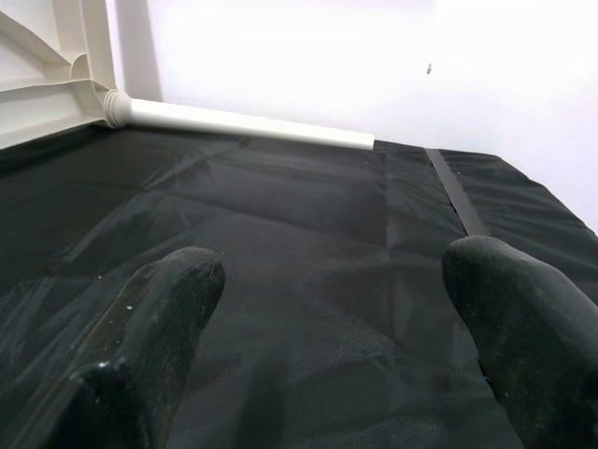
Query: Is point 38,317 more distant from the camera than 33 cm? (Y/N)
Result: N
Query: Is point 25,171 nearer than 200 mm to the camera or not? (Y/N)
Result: N
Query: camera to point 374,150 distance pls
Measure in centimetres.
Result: It's roughly 53.8 cm from the lens.
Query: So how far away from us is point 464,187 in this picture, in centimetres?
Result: Its depth is about 43.2 cm.
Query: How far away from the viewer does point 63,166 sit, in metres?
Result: The camera is 0.408 m from point 63,166.
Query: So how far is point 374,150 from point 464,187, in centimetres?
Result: Straight line: 14.8 cm.
